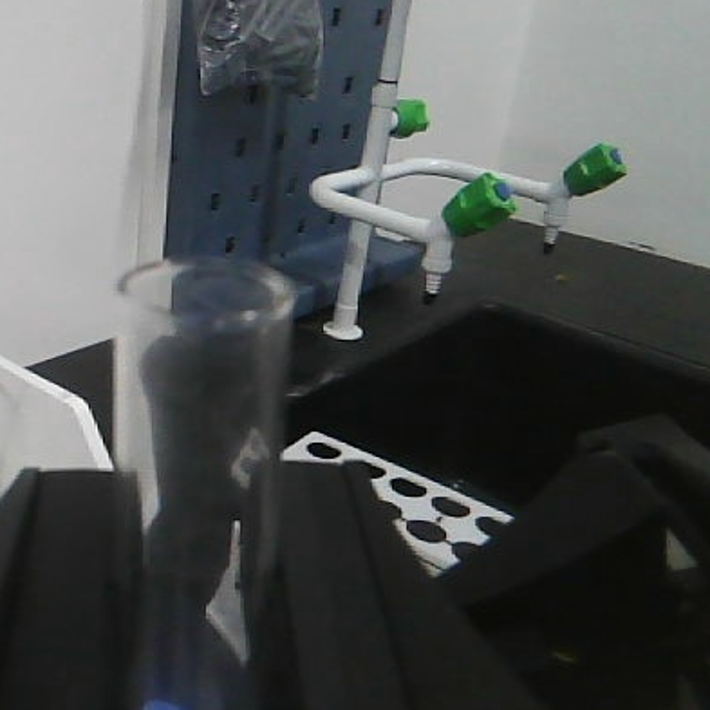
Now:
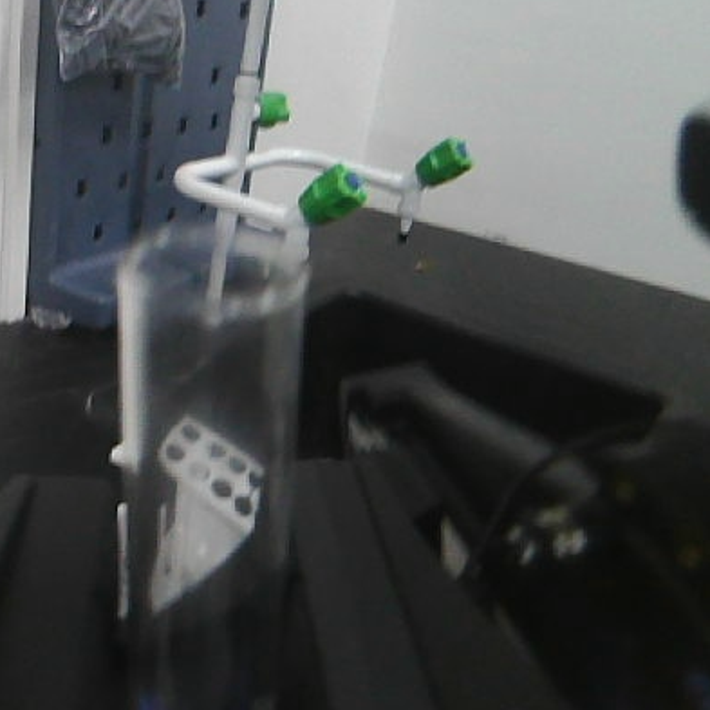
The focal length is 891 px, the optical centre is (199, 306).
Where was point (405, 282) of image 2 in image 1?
[548, 295]
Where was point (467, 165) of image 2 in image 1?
[621, 171]
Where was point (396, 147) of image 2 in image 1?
[539, 154]
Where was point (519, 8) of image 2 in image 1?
[672, 4]
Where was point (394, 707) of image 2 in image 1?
on the gripper
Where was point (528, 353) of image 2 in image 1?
[689, 371]
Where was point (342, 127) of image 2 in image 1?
[477, 133]
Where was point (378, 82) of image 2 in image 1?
[515, 85]
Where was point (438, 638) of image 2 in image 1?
on the gripper
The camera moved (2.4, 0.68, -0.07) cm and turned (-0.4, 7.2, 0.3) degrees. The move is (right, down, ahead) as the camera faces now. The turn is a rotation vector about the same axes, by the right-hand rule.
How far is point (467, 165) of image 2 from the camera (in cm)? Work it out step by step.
Same point in image 1: (621, 171)
Lens distortion: small
Without the rotation = (621, 171) rotated by (0.4, -7.2, -0.3) degrees = (491, 170)
Shift in x = 491 - 467 = 24 px
Pixels from centre = 491 - 199 = 292 px
Depth = (focal length * move right - pixels from centre * move ahead) / shift = (891 * 2.4 - 292 * (-0.07)) / 24 = (2138.4 - (-20.44)) / 24 = 2158.84 / 24 = 90.0 cm
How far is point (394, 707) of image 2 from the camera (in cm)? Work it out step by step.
Same point in image 1: it moves with the camera, so can't triangulate
Estimated depth ≈ 7.1 cm
